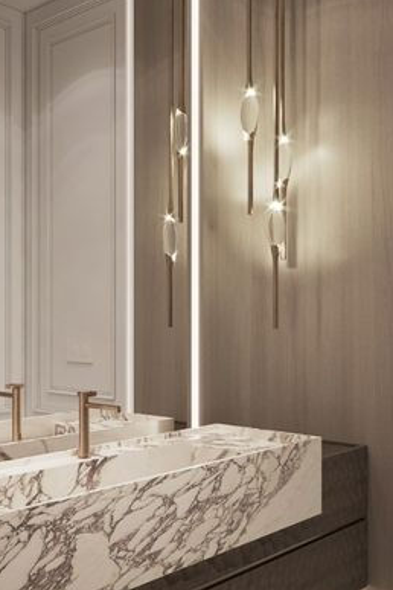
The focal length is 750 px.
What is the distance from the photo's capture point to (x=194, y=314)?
90.7 inches

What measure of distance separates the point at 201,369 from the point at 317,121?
0.87 m

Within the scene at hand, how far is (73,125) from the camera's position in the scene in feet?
5.73

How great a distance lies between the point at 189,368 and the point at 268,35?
112cm

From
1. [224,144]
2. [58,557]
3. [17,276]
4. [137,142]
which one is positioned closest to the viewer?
[58,557]

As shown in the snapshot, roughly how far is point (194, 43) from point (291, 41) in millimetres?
408

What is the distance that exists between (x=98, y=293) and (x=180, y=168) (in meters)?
0.53

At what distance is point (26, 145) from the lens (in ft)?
5.38

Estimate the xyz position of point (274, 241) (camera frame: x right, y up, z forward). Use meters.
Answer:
(0.25, 0.17, 2.44)

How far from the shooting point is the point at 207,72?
2.32m

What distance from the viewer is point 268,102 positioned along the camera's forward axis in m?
2.48

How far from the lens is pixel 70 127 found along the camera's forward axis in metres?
1.74

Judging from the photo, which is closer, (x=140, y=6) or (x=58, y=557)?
(x=58, y=557)

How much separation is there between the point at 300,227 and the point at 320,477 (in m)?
0.82

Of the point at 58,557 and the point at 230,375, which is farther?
the point at 230,375

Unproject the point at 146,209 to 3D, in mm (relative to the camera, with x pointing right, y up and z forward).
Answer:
(-133, 227, 2010)

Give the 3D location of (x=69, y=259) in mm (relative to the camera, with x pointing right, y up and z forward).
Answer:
(-296, 81, 1742)

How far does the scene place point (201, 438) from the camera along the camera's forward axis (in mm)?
2058

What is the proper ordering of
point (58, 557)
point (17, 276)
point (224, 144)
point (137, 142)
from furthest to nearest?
point (224, 144) > point (137, 142) > point (17, 276) > point (58, 557)

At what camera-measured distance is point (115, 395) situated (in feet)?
6.25

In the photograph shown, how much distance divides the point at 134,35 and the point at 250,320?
101 cm

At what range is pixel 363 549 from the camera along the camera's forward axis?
2.32m

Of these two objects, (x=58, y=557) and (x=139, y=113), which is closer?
(x=58, y=557)
